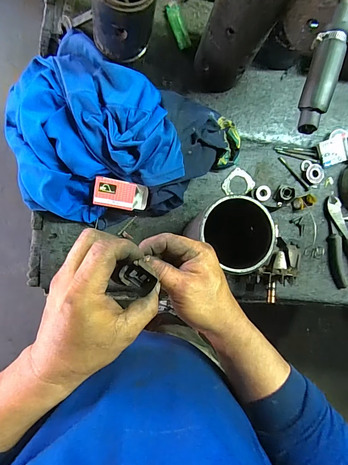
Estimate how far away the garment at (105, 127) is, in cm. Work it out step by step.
Opposite edges: (70, 31), (150, 186)
True size ≈ 26.9 cm
Size in pixels = √((150 - 70)² + (186 - 31)²) = 174 px
Focal length ≈ 290 px
Depth = focal length · true size / size in pixels = 290 · 26.9 / 174 = 44.8 cm
